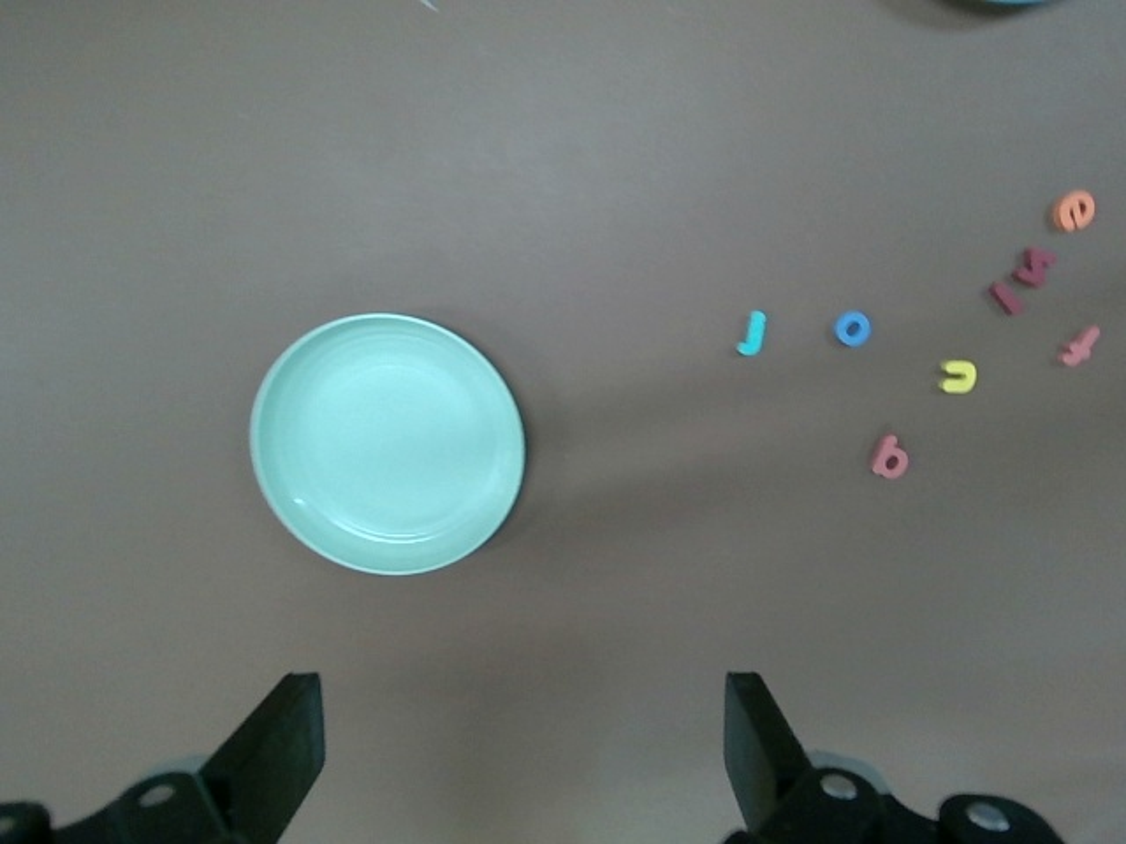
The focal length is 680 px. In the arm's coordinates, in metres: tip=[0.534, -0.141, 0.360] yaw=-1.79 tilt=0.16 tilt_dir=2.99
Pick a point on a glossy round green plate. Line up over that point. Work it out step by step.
Glossy round green plate: pixel (389, 431)
Going straight down, the gripper lands at: (549, 393)
Error right in the image ≈ -0.121 m
Error up in the image ≈ -0.026 m
Image right, in the arm's axes = (cos(yaw), sin(yaw)) = (cos(-1.79), sin(-1.79)) = (-0.217, -0.976)
Image up, in the arm's axes = (-sin(yaw), cos(yaw)) = (0.976, -0.217)
Move = error right × image right + error up × image up = -0.121 × (-0.217, -0.976) + (-0.026) × (0.976, -0.217) = (0.001, 0.124) m
Goal = tip + move = (0.534, -0.141) + (0.001, 0.124) = (0.535, -0.017) m
Length of the move = √(0.001² + 0.124²) = 0.124 m
Already lined up (within 0.02 m)? 0.124 ≥ 0.02, so no
